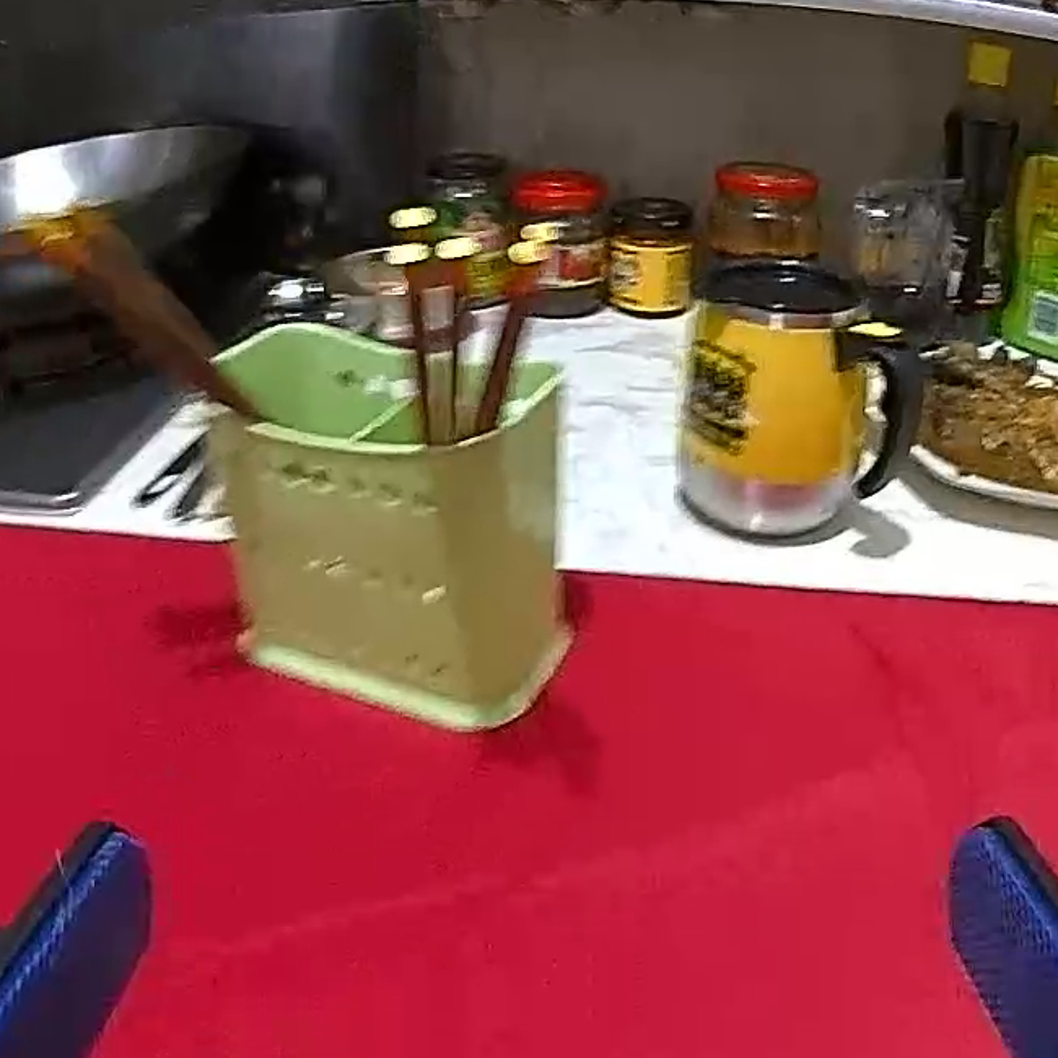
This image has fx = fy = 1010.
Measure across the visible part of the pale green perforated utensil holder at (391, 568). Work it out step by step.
Real size ≈ 16.1 cm
Edges: (383, 345), (395, 710)
Size in pixels = √((395 - 383)² + (710 - 345)²) = 365 px
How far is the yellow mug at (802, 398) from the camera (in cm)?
53.8
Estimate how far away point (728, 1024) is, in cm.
29.7
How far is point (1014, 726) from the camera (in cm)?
40.5
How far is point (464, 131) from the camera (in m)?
0.81
